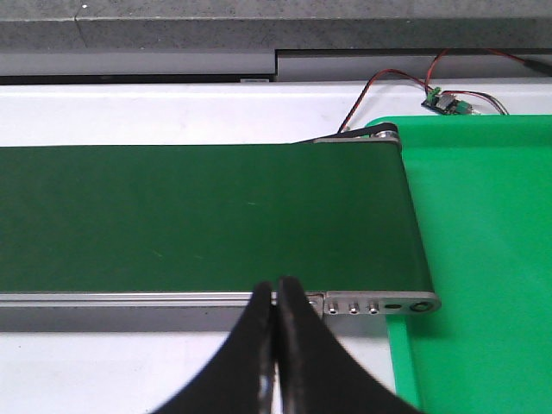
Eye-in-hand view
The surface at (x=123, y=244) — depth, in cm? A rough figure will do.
About 33 cm.
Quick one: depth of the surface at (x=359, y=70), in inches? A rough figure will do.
About 22 in.
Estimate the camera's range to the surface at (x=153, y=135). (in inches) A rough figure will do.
Its depth is about 20 in.
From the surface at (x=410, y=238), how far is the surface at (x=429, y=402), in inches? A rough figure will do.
My estimate is 5 in.
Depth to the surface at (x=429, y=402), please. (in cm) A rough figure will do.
31 cm, roughly.
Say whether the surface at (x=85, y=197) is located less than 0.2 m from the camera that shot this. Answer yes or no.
No.
